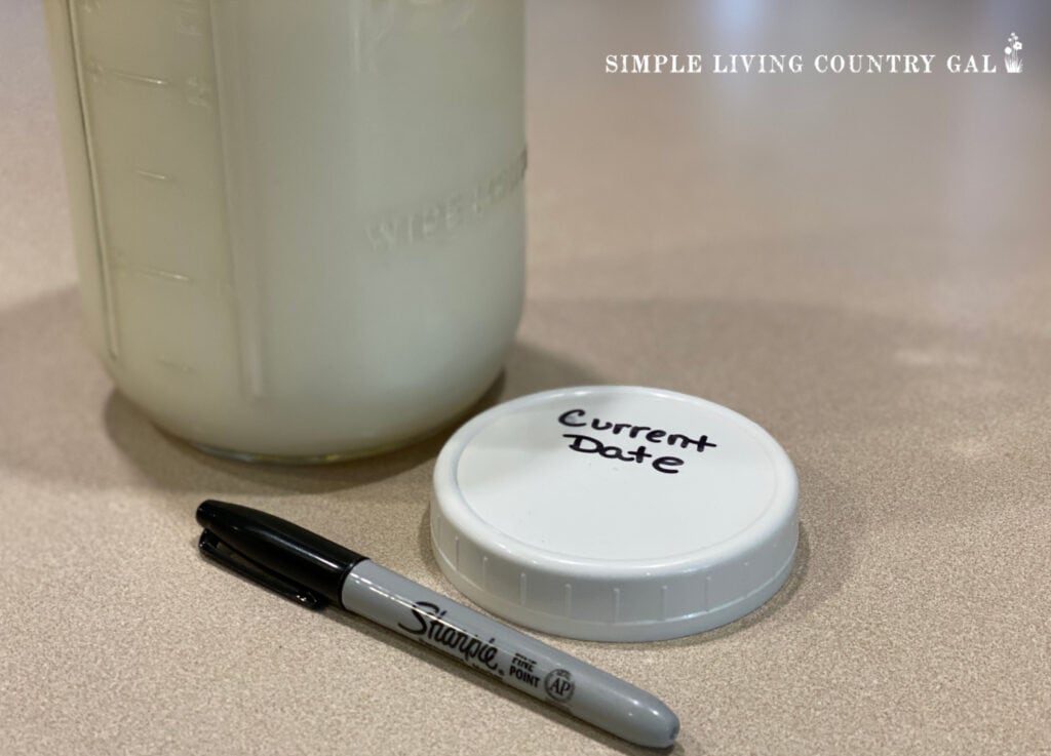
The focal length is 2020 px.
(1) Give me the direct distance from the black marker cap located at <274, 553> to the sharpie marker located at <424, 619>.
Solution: 4.6cm
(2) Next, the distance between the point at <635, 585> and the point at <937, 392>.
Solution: 15.7cm
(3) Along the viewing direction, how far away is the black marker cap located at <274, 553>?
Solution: 49.2cm
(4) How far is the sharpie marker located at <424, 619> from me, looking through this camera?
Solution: 47.0cm
